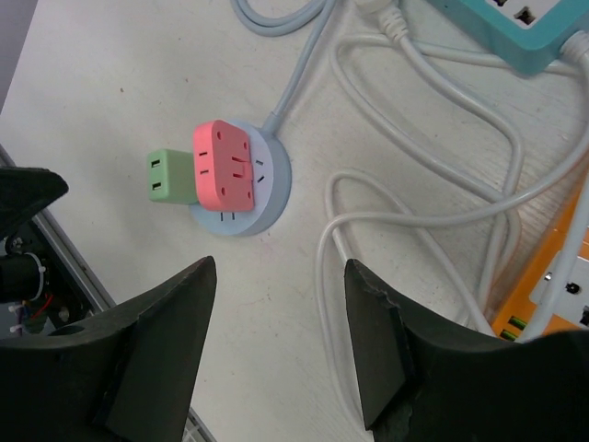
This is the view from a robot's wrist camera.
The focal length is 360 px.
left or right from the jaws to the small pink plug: left
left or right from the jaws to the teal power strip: right
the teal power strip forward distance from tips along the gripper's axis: 129 millimeters
